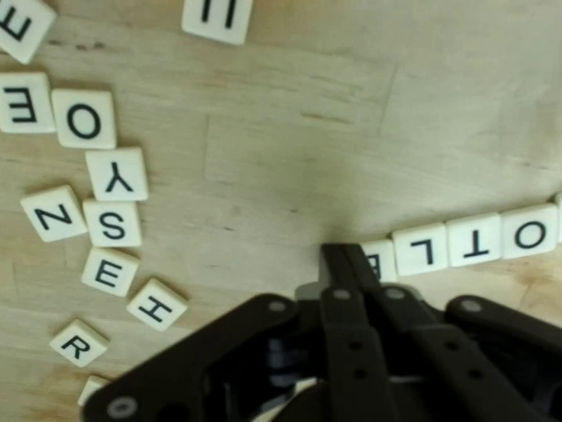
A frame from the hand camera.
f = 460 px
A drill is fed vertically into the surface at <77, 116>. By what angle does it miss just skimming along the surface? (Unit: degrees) 89°.
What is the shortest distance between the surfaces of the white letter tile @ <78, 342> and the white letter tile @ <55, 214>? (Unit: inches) 1.6 inches.
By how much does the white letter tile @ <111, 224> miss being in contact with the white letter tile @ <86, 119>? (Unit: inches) 0.8 inches.
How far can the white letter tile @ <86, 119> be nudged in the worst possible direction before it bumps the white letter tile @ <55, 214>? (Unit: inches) 0.6 inches.
